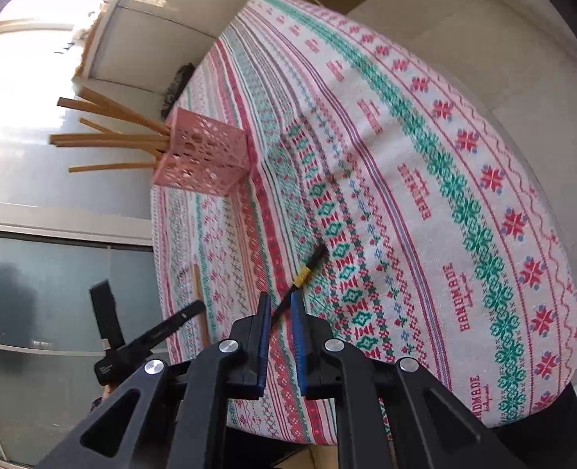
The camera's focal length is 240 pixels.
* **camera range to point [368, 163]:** 16 centimetres
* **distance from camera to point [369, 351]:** 15 centimetres
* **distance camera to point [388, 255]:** 15 centimetres
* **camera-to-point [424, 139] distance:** 13 centimetres
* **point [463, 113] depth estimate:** 11 centimetres
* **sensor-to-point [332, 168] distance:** 19 centimetres
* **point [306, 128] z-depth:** 21 centimetres
